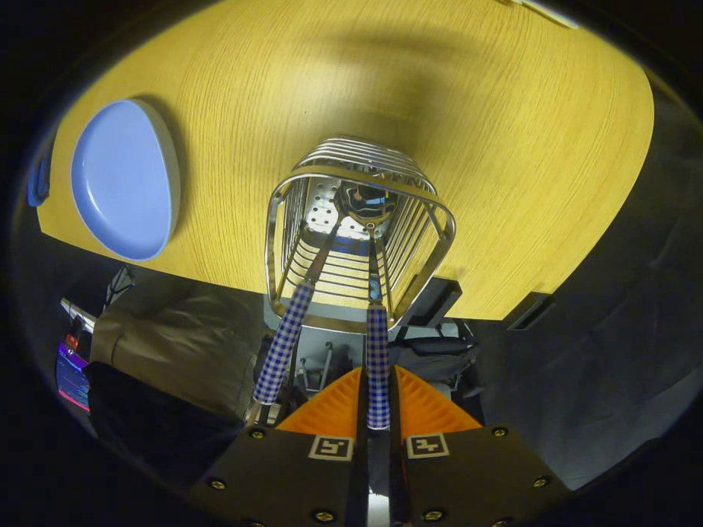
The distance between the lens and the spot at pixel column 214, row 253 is 24.4 cm.
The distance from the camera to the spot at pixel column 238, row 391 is 35.7 cm.
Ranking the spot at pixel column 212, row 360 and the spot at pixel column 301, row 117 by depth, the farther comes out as the spot at pixel column 212, row 360.
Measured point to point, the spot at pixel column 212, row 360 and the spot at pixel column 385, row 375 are 35.1 cm apart.
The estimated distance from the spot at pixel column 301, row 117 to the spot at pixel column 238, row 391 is 46.1 cm.
